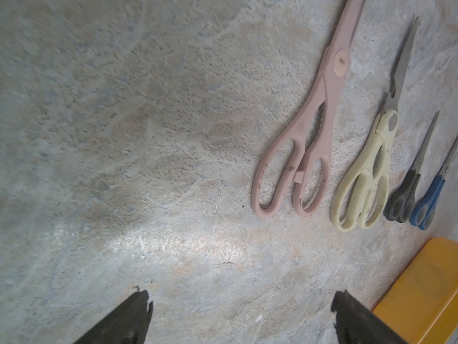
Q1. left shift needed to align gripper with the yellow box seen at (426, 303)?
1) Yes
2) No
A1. 2

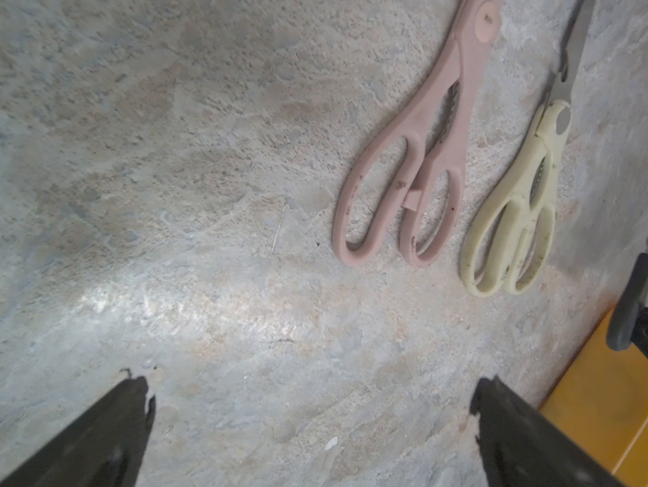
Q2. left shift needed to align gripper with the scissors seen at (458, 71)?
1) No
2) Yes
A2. 1

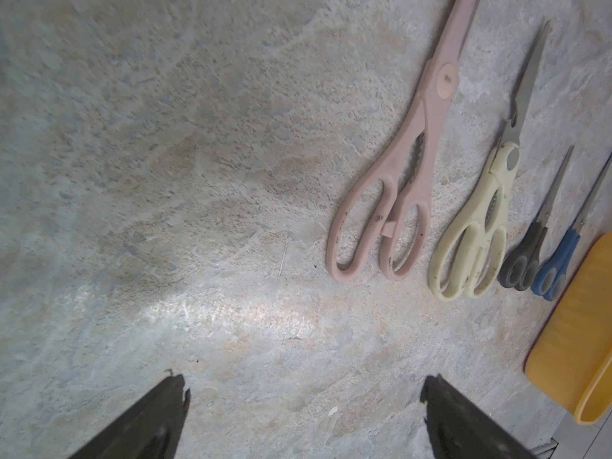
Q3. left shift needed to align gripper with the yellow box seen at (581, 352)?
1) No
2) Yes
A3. 1

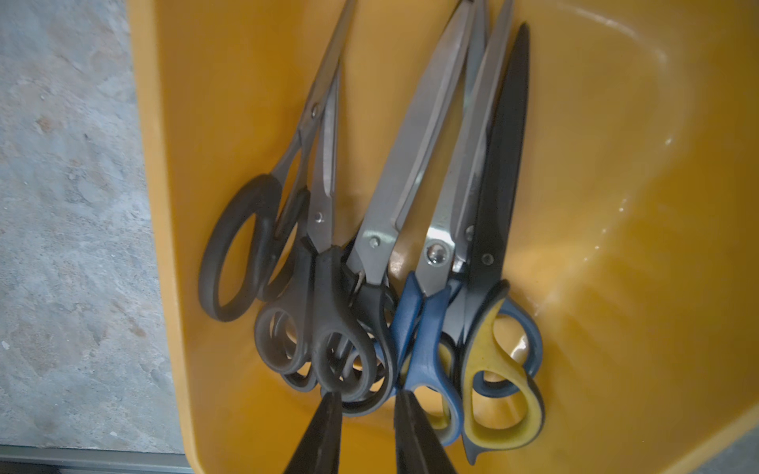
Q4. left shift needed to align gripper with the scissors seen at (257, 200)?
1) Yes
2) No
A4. 1

